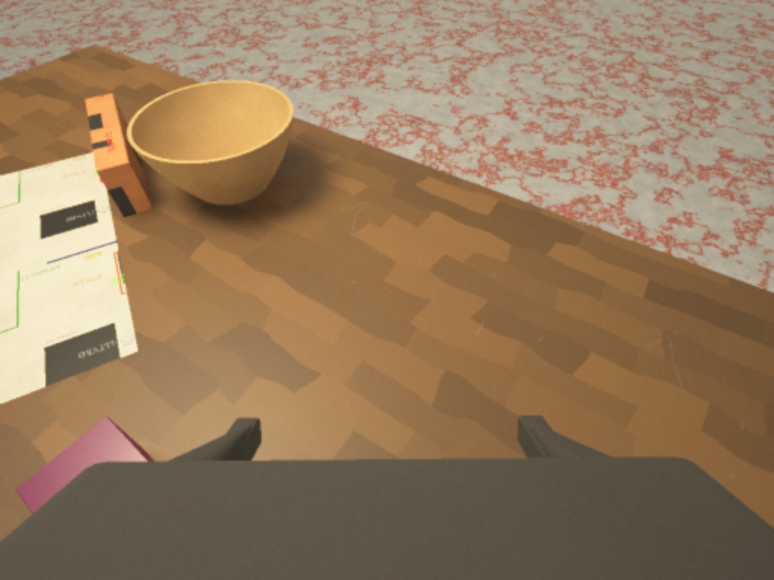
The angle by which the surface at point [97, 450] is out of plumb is 90 degrees.
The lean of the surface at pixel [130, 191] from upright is 0 degrees.
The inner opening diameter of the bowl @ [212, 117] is 0.138 m.
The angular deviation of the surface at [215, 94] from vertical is 16 degrees.
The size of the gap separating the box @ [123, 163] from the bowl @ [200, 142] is 0.011 m.
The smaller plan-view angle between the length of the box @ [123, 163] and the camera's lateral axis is 63 degrees.
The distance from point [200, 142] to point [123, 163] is 0.092 m.
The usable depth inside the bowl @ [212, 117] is 0.068 m.
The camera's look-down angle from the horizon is 49 degrees.
